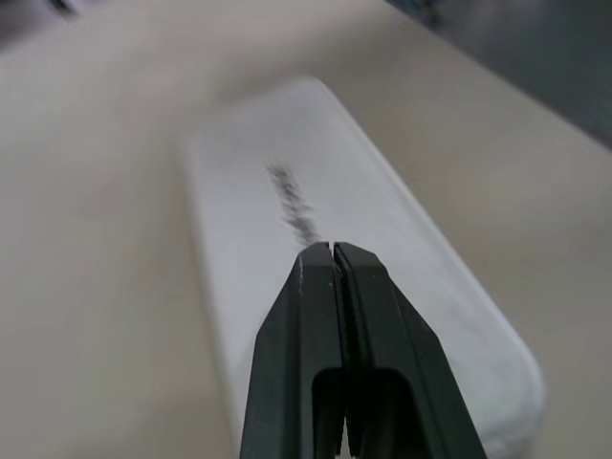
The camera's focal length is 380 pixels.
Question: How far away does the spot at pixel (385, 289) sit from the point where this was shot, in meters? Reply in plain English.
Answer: The camera is separated from the spot at pixel (385, 289) by 0.071 m.

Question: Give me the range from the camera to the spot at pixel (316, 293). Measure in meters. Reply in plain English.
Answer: Relative to the camera, the spot at pixel (316, 293) sits at a depth of 0.069 m.

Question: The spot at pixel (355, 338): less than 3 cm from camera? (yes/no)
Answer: No.

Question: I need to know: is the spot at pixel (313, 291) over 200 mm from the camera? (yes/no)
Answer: No.

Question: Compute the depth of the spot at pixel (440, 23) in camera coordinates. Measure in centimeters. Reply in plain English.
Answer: The distance from the camera to the spot at pixel (440, 23) is 23.9 cm.

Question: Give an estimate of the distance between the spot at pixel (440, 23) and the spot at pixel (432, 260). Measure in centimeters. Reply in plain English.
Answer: The spot at pixel (440, 23) and the spot at pixel (432, 260) sit about 19.5 cm from each other.

